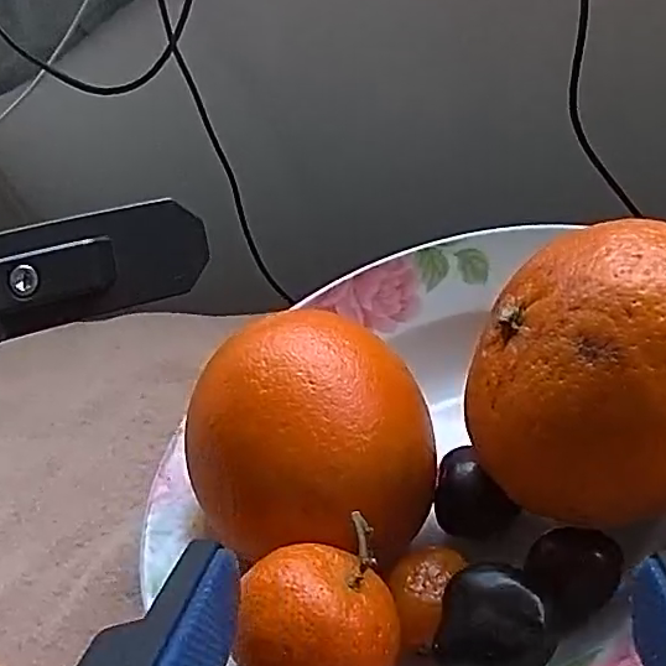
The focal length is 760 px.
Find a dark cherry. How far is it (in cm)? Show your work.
Location: (497, 630)
Edges: (441, 619), (555, 643)
Apparent size = sqrt((555 - 441)^2 + (643 - 619)^2) = 116 px
True size ≈ 2.4 cm
Depth = focal length * true size / apparent size = 760 * 2.4 / 116 = 15.7 cm
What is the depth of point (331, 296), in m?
0.258
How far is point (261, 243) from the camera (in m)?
0.484
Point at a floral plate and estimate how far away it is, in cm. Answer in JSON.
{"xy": [427, 301], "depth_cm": 25.4}
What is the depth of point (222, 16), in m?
0.378
